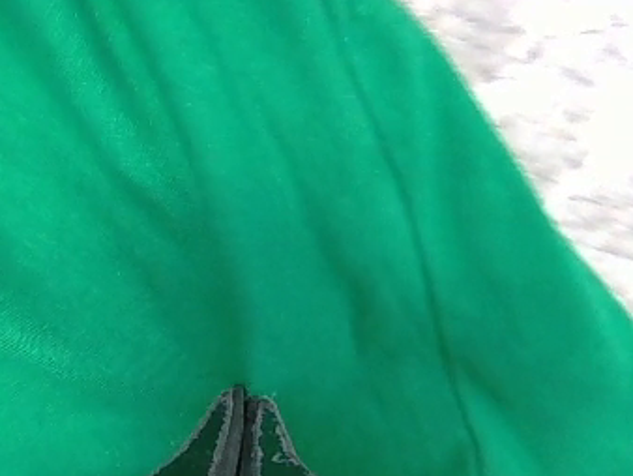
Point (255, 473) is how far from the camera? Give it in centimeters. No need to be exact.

10 cm.

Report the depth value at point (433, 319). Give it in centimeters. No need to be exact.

18 cm.

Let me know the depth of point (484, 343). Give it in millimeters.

182 mm.

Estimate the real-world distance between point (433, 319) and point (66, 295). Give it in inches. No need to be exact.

3 in.

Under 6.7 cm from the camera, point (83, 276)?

No.

